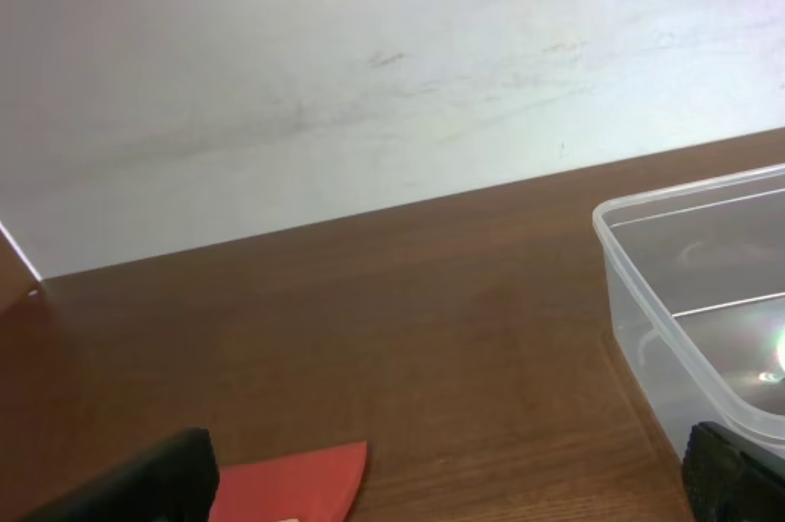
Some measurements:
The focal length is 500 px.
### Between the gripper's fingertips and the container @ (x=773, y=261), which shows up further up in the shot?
the container @ (x=773, y=261)

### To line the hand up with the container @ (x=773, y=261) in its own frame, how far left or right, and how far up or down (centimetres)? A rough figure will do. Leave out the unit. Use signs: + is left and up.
[-22, -7]

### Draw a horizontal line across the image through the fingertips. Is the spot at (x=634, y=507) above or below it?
below

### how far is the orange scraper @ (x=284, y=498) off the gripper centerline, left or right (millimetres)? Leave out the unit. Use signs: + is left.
96

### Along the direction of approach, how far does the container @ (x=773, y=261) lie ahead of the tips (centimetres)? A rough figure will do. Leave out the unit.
24

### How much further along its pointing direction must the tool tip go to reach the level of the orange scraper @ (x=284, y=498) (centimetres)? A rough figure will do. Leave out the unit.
12

